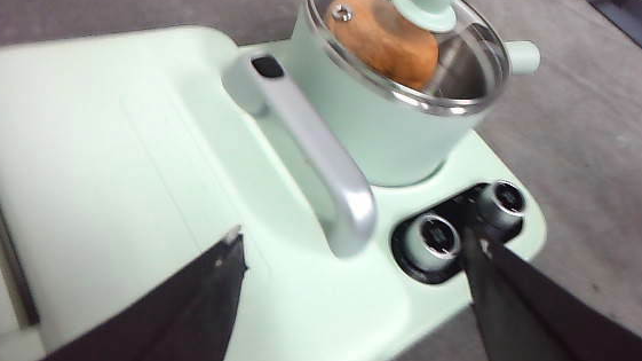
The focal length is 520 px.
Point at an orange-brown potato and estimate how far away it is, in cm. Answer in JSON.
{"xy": [383, 39], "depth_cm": 36.7}
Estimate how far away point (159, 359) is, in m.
0.080
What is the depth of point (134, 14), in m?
0.485
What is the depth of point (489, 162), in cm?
44.5
